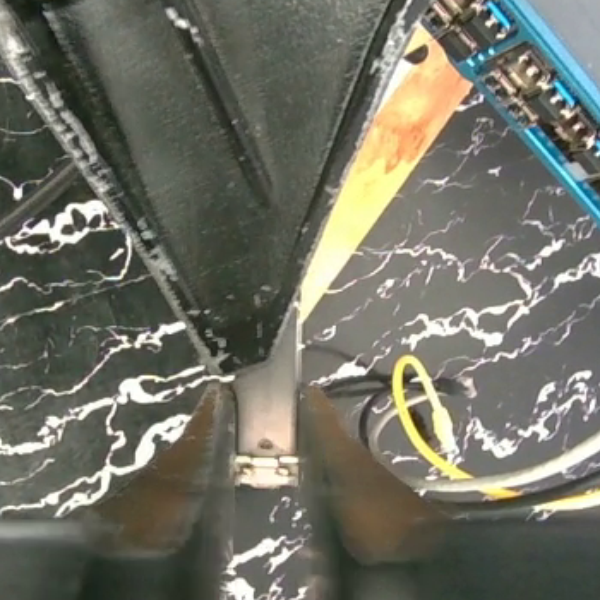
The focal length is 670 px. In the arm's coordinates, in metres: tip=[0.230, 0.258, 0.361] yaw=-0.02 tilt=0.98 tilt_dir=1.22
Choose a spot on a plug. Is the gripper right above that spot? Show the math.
Plug: at (264, 429)
Spot straight below the gripper: (266, 394)
Error right in the image ≈ -0.004 m
Error up in the image ≈ -0.006 m
Image right, in the arm's axes = (cos(yaw), sin(yaw)) = (cos(-0.02), sin(-0.02)) = (1.000, -0.020)
Image up, in the arm's axes = (-sin(yaw), cos(yaw)) = (0.020, 1.000)
Move = error right × image right + error up × image up = -0.004 × (1.000, -0.020) + (-0.006) × (0.020, 1.000) = (-0.004, -0.006) m
New position = tip + move = (0.230, 0.258) + (-0.004, -0.006) = (0.226, 0.252) m
Distance to move = √((-0.004)² + (-0.006)²) = 0.007 m
Lined up (within 0.02 m)? 0.007 < 0.02, so yes
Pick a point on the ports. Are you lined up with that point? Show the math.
Ports: at (525, 86)
Spot straight below the gripper: (266, 394)
Error right in the image ≈ 0.128 m
Error up in the image ≈ 0.104 m
Image right, in the arm's axes = (cos(yaw), sin(yaw)) = (cos(-0.02), sin(-0.02)) = (1.000, -0.020)
Image up, in the arm's axes = (-sin(yaw), cos(yaw)) = (0.020, 1.000)
Move = error right × image right + error up × image up = 0.128 × (1.000, -0.020) + 0.104 × (0.020, 1.000) = (0.130, 0.101) m
New position = tip + move = (0.230, 0.258) + (0.130, 0.101) = (0.360, 0.359) m
Distance to move = √(0.130² + 0.101²) = 0.165 m
Lined up (within 0.02 m)? 0.165 ≥ 0.02, so no
